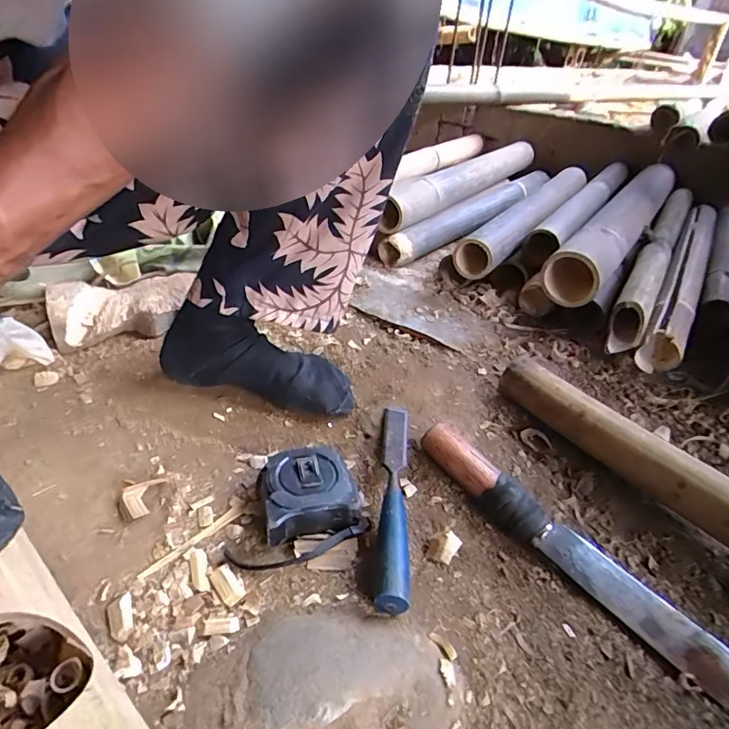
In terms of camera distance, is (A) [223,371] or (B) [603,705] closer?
(B) [603,705]

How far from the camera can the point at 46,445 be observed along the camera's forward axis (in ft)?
1.53

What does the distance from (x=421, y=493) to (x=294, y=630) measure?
0.562 ft

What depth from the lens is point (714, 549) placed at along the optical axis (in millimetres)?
433

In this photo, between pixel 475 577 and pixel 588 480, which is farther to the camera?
pixel 588 480

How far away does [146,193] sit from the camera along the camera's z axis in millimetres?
407

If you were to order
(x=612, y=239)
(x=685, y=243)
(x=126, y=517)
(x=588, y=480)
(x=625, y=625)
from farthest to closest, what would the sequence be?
(x=685, y=243), (x=612, y=239), (x=588, y=480), (x=126, y=517), (x=625, y=625)

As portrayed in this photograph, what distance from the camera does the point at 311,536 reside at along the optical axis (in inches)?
16.01

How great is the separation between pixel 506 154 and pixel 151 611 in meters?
1.08

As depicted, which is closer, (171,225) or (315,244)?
(171,225)

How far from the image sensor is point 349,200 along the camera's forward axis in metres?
0.47

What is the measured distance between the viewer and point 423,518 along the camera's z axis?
16.95 inches

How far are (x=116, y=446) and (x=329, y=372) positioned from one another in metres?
0.24

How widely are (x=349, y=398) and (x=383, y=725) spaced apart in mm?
306

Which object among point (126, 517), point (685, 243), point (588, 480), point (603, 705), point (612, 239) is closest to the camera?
point (603, 705)

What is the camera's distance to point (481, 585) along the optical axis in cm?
38.6

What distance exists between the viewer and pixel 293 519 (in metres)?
0.39

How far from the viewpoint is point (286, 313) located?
50.4cm

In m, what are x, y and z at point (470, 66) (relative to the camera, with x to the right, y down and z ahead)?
(0.288, -0.809, 1.270)

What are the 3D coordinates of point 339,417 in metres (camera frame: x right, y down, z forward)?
(-0.028, 0.060, 0.531)

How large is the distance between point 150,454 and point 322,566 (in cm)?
21.3

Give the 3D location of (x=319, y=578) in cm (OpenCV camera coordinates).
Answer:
(-3.6, 17.2, 37.6)

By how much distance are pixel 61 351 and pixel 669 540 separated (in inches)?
27.78
